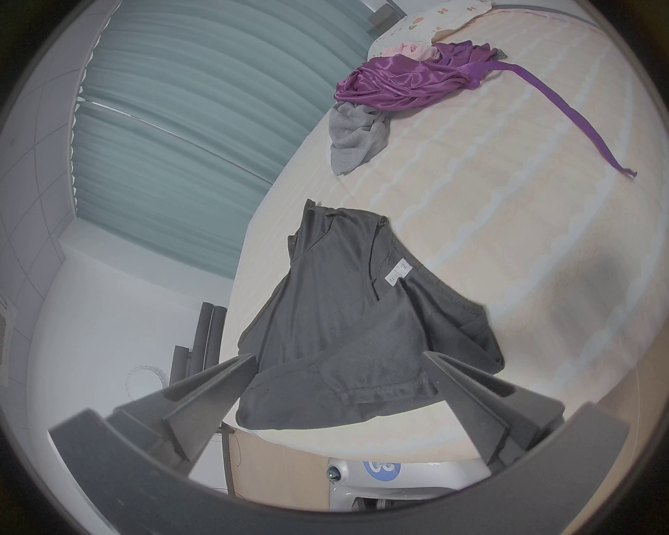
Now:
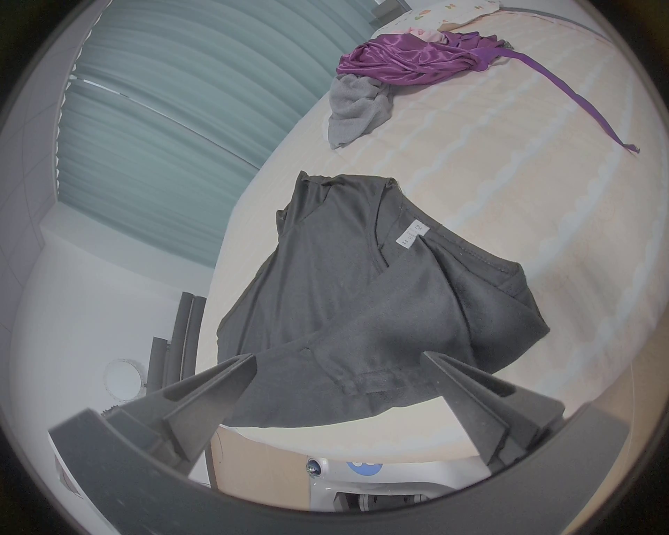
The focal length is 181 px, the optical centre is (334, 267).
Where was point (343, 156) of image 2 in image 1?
[345, 185]
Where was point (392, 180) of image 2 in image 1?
[384, 218]
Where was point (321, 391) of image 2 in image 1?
[325, 399]
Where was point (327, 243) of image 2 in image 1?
[331, 273]
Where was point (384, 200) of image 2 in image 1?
[377, 237]
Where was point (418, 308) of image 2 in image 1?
[398, 339]
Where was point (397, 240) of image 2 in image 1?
[386, 277]
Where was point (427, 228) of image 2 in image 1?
[410, 267]
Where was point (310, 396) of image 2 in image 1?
[316, 403]
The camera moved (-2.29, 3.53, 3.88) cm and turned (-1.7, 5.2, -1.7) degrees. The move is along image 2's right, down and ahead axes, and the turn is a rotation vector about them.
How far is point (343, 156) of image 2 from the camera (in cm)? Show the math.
Same point in image 1: (345, 185)
Lens distortion: too large to triangulate
Estimated depth ≈ 32.9 cm
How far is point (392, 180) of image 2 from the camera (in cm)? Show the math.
Same point in image 1: (384, 218)
Lens distortion: too large to triangulate
Estimated depth ≈ 20.8 cm
